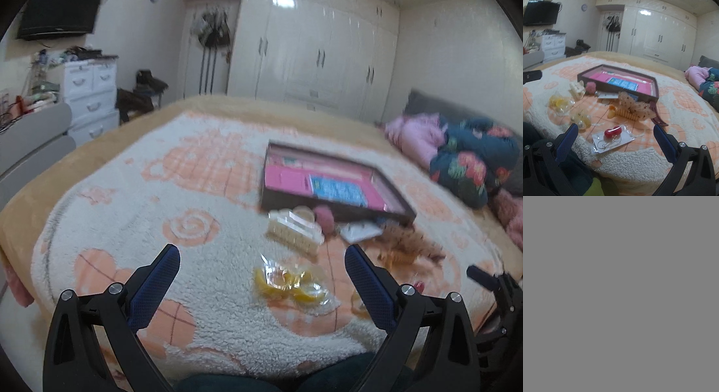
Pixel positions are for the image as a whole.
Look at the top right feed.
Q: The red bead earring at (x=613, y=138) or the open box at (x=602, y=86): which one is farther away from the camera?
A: the open box
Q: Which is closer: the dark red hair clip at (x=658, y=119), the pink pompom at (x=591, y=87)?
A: the dark red hair clip
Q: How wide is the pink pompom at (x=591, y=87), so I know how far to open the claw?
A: 1.4 in
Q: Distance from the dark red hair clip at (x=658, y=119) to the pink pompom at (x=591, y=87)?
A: 8.4 in
